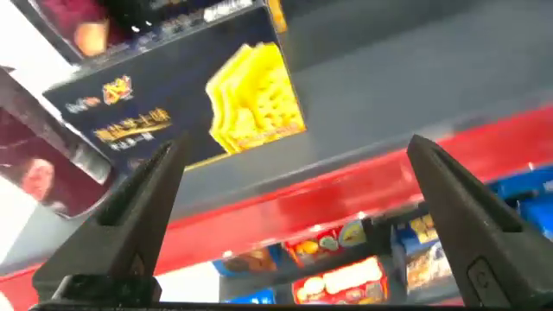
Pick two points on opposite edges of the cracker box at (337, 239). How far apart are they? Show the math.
Actual size ≈ 14.1 cm
Edges: (290, 254), (364, 232)
Size in pixels = √((364 − 290)² + (254 − 232)²) = 77 px
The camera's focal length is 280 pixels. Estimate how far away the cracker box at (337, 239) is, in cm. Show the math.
Depth = focal length × actual size ÷ size in pixels = 280 × 14.1 ÷ 77 = 51.3 cm
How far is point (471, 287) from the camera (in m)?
0.083
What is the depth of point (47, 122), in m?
0.208
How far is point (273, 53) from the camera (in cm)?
18.5
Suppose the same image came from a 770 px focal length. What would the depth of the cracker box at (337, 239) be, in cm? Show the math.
Depth = focal length × actual size ÷ size in pixels = 770 × 14.1 ÷ 77 = 141.0 cm
